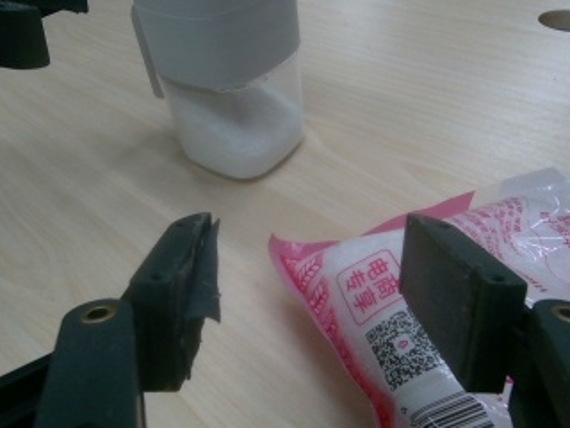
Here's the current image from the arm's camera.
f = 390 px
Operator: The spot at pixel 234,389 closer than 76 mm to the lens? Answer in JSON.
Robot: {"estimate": false}
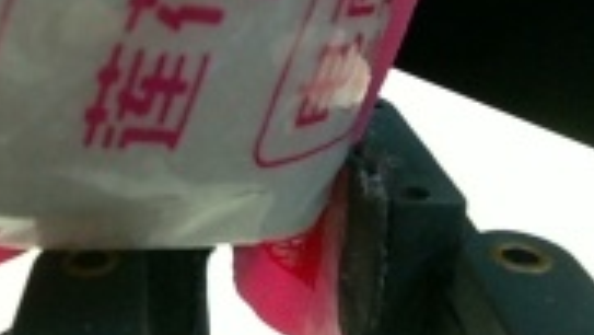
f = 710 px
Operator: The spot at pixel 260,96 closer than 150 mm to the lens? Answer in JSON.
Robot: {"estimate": true}
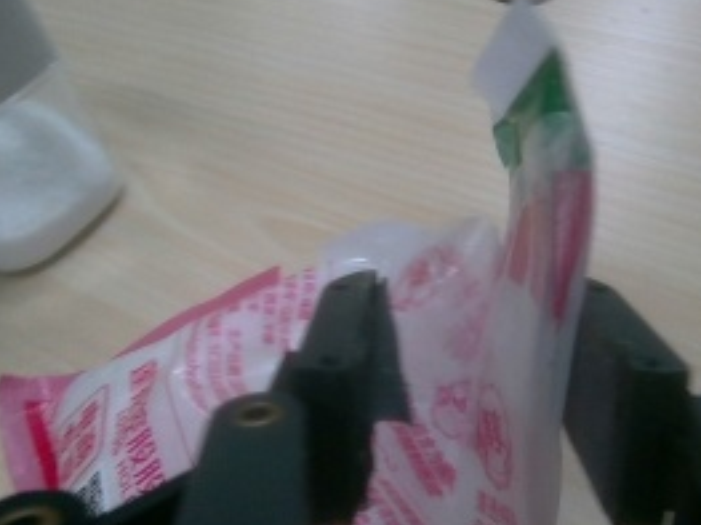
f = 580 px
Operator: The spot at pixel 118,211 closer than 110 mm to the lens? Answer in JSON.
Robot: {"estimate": false}
